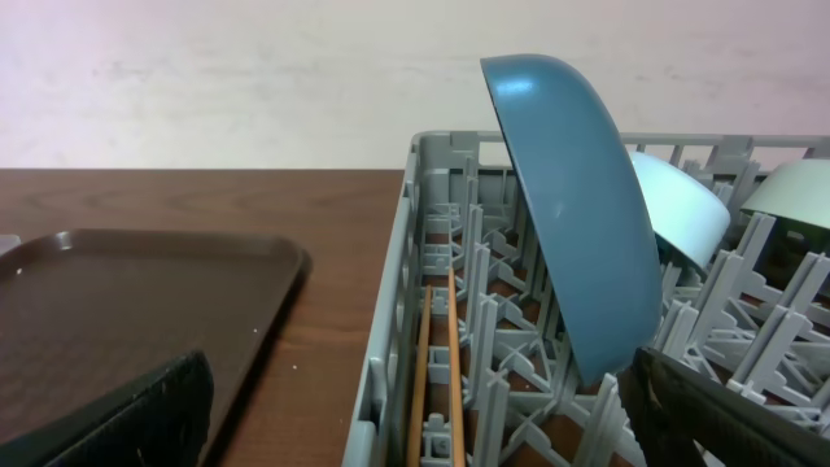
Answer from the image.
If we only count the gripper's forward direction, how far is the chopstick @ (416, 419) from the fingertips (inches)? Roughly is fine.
4 in.
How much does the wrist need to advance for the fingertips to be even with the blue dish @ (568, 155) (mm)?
100 mm.
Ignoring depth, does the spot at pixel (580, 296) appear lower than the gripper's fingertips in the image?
No.
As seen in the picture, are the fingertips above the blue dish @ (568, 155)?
No.
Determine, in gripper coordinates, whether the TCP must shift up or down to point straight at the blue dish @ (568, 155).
Up.
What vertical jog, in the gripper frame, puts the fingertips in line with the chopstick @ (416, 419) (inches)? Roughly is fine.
Down: 5 in.
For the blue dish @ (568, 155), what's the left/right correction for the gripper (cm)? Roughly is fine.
Right: 6 cm.
